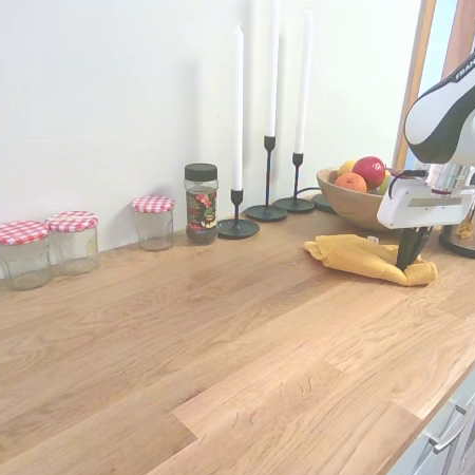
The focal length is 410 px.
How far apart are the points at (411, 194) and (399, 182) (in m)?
0.029
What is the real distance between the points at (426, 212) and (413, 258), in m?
0.096
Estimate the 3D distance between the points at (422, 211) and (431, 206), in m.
0.019
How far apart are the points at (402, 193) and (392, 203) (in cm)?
2.2
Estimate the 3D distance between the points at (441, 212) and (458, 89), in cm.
27.1
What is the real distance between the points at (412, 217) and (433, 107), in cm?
21.1
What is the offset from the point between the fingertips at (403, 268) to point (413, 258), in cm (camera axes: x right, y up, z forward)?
1.1, 2.0, -1.9
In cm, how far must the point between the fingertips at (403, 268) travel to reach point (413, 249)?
4.9
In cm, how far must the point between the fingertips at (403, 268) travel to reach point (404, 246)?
5.1
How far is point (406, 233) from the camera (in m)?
0.736
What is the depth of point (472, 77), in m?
0.479
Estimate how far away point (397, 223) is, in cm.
67.6
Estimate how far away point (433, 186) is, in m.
0.678
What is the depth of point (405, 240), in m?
0.742
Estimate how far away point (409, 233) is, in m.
0.732
